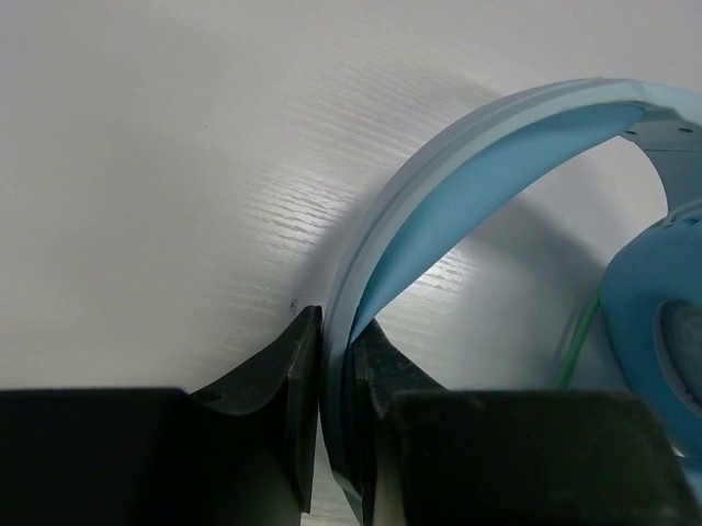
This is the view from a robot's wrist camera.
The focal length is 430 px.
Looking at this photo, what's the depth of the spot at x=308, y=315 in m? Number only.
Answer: 0.134
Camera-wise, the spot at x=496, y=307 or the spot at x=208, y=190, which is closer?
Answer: spot at x=208, y=190
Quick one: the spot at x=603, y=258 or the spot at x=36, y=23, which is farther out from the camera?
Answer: spot at x=603, y=258
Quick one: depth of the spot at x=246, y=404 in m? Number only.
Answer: 0.067
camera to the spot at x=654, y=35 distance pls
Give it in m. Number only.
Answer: 0.252
